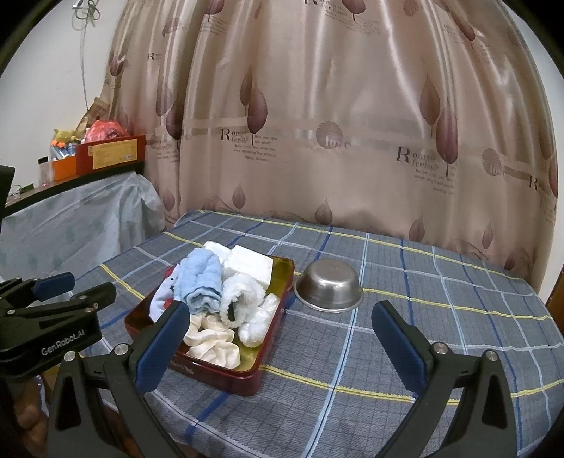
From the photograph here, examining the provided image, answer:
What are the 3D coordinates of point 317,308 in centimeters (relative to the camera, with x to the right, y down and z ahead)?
(5.9, 11.0, 33.2)

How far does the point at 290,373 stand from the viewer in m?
0.219

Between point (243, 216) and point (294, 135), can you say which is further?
point (243, 216)

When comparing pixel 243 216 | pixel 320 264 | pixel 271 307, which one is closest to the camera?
pixel 271 307

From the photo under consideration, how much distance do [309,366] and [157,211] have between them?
942mm

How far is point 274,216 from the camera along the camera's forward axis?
0.687 m

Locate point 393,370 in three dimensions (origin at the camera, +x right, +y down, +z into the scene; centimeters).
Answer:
(14.2, 16.6, 21.1)

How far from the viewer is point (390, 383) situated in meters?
0.193

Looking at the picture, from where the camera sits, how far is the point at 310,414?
0.168 metres

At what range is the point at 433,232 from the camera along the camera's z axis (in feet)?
1.683

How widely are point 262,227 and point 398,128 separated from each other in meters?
0.475

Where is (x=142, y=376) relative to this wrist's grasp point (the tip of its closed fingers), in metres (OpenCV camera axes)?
(-0.050, 0.012, -0.076)

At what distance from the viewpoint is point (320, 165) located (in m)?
0.558

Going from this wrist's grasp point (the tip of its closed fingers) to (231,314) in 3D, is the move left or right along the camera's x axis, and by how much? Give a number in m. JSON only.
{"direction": "left", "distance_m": 0.061}

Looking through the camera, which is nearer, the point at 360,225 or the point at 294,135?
the point at 294,135

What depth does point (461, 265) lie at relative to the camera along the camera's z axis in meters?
0.451

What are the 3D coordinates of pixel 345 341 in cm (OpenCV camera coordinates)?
(8.9, 14.1, 26.5)

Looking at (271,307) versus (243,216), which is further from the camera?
(243,216)

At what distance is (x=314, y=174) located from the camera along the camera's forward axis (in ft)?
1.875

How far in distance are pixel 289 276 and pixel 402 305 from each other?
21.3 centimetres

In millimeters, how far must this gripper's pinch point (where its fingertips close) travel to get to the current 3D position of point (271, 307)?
156

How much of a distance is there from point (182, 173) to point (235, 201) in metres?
0.214

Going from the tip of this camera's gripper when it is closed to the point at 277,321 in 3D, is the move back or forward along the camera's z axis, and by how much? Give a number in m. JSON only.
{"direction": "forward", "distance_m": 0.124}

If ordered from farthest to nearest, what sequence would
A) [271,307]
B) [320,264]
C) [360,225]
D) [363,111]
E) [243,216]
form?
1. [243,216]
2. [360,225]
3. [363,111]
4. [320,264]
5. [271,307]

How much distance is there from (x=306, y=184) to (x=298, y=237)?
153mm

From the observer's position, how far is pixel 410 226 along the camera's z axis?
0.546 meters

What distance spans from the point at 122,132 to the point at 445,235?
1324mm
